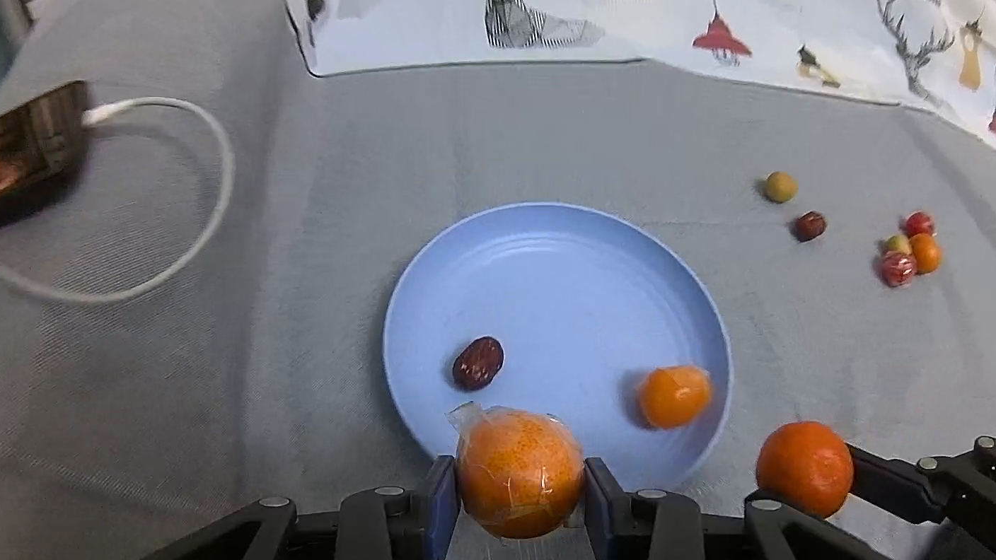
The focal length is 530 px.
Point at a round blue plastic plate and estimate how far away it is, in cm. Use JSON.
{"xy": [560, 266], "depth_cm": 33.2}
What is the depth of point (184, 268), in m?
0.21
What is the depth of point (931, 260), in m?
0.38
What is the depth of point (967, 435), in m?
0.31
